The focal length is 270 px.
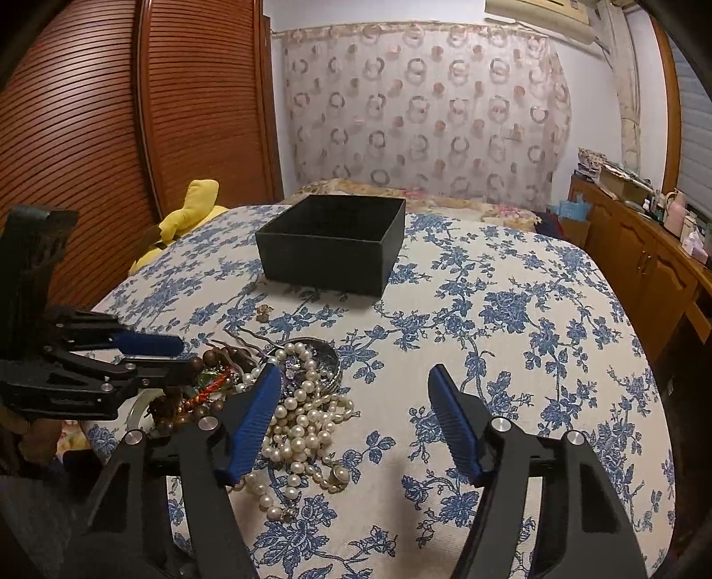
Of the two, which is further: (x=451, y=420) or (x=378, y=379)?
(x=378, y=379)

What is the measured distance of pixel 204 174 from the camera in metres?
0.93

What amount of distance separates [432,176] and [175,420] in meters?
2.23

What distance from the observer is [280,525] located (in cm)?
10.6

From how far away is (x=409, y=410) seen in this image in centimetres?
16.3

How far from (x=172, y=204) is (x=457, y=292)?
1.02 meters

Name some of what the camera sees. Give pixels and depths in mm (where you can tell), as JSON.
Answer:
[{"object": "wooden cabinet", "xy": [645, 258]}, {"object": "pearl necklace", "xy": [302, 419]}, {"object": "round dark dish", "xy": [329, 351], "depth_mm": 191}, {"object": "yellow plush toy", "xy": [187, 209], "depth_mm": 627}]

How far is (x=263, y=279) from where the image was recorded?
0.29 meters

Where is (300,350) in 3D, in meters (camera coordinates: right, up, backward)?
(-0.036, -0.034, -0.180)

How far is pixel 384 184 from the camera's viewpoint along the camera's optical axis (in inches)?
83.48

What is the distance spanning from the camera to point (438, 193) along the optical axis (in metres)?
2.03

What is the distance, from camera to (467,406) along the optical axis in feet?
0.27

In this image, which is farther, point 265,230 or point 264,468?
point 265,230

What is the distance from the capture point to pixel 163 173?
72.3cm

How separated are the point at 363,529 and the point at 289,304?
200 millimetres

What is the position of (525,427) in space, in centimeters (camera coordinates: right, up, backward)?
(11.2, -8.3, -14.0)

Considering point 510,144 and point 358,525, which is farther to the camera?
point 510,144
